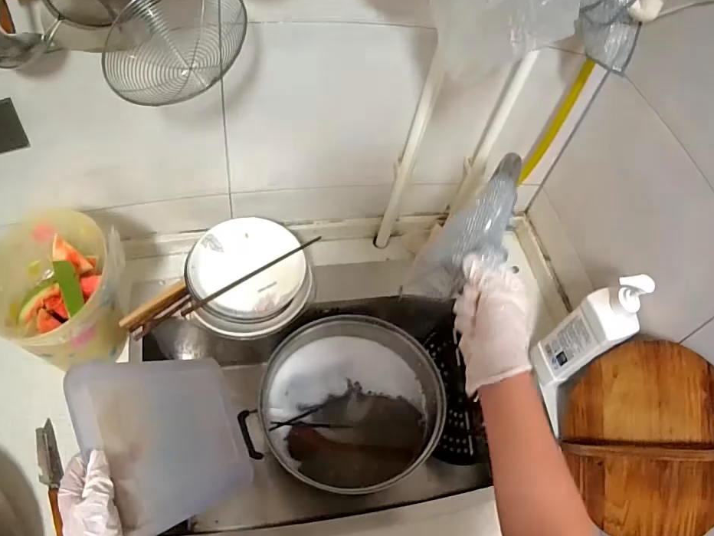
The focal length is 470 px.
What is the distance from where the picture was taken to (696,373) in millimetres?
507

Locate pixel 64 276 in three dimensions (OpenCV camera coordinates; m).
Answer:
(-0.410, 0.004, 0.571)

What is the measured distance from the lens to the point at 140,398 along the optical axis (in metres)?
0.42

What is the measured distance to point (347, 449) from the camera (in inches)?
30.18

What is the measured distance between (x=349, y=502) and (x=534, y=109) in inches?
30.44

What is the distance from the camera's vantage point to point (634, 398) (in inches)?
23.39

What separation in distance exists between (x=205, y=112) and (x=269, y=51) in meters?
0.12

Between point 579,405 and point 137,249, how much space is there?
2.634 feet

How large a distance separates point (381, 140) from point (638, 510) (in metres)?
0.70

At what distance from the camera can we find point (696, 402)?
19.74 inches

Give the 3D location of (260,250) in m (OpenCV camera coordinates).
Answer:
(-0.152, -0.028, 0.736)

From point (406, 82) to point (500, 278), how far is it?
34.5 centimetres

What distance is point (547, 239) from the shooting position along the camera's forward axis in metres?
0.89

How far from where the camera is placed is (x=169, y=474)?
402 mm

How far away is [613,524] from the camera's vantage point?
589 mm

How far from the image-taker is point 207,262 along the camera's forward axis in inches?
28.10

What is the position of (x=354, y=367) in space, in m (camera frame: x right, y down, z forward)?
(-0.005, 0.188, 0.878)
